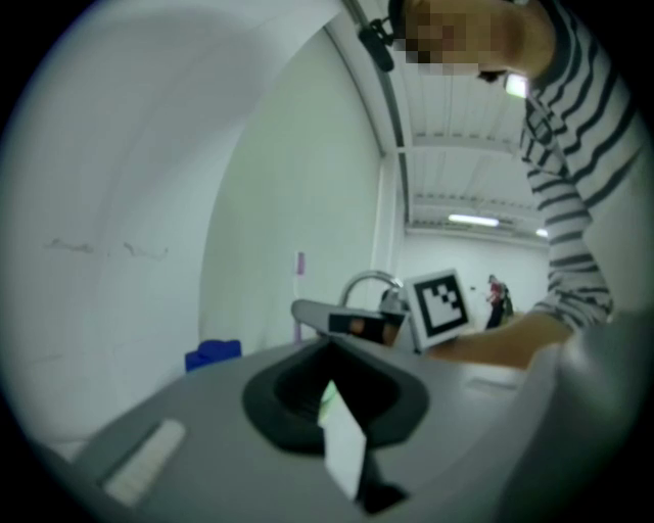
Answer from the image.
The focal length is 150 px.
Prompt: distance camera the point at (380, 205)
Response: 1646 mm

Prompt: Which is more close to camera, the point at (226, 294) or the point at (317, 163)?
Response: The point at (226, 294)

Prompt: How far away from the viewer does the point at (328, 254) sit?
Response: 712 mm

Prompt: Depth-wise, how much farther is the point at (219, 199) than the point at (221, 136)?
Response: 133 mm

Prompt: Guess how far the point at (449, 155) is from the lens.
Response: 1642 mm

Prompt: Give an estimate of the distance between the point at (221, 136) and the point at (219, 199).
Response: 166 mm

